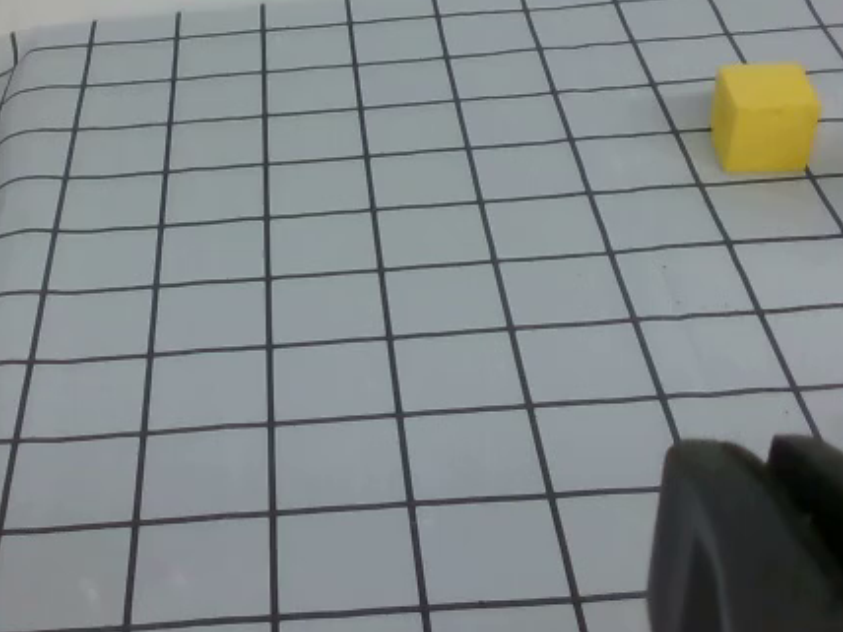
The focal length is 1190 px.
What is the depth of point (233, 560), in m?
0.439
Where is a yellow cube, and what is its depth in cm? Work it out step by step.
Pixel: (765, 113)
Endpoints: (766, 63), (766, 172)
Size in the image = 172 - 63 = 109 px
Physical size ~ 5.3 cm
Distance = focal length * physical size / size in the image = 1190 * 5.3 / 109 = 57.9 cm
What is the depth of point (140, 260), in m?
0.576
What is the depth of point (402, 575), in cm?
42.8
